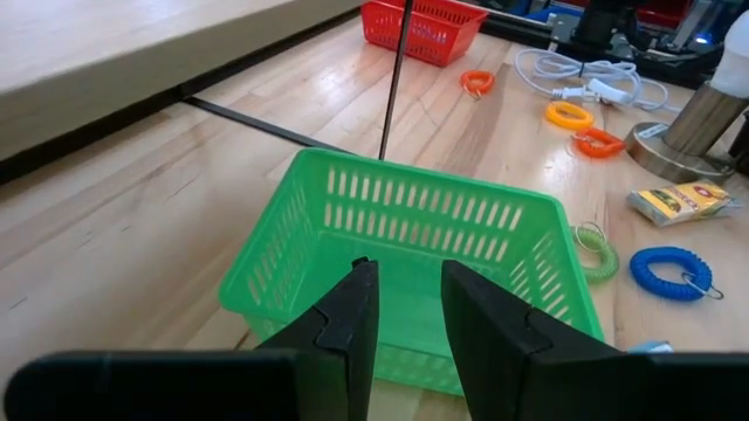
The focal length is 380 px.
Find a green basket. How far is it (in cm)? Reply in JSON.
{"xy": [398, 234], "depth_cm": 24.7}
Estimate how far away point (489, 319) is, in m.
0.071
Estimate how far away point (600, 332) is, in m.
0.157
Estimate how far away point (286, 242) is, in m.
0.205
